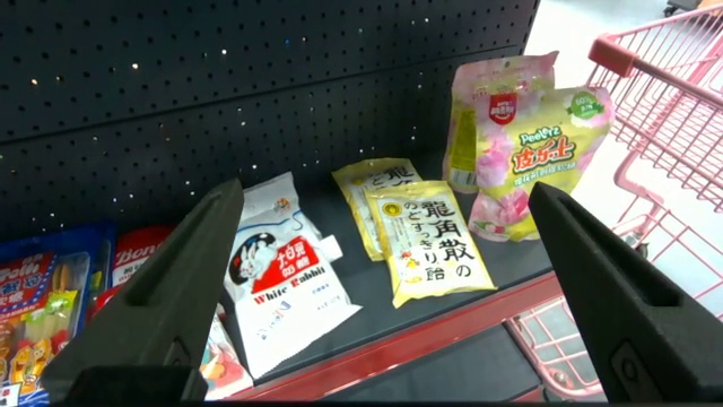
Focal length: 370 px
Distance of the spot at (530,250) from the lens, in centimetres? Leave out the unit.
51.7
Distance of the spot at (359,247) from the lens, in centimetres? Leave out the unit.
51.3
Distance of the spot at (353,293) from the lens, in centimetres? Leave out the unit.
46.4
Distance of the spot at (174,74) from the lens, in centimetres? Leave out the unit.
42.9
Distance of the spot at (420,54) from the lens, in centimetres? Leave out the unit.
53.7
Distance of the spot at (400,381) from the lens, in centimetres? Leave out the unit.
76.8
